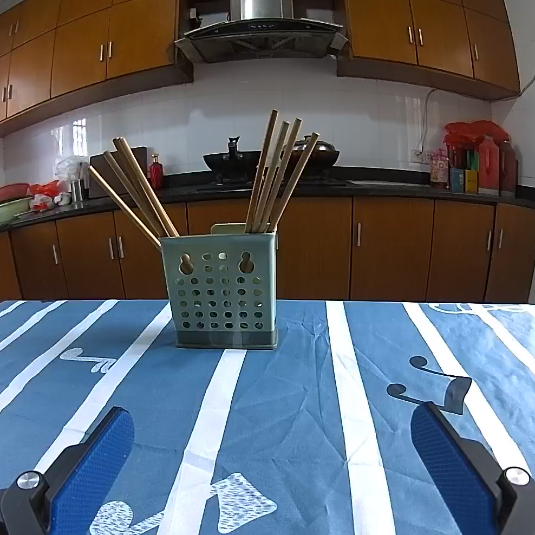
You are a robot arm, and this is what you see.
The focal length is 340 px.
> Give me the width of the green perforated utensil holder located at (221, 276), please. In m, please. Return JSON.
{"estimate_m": 0.126}
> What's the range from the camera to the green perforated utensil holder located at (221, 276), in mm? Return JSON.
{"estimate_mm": 366}
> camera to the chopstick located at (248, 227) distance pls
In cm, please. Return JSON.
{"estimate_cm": 34.2}
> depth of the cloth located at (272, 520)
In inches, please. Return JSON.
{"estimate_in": 7.5}
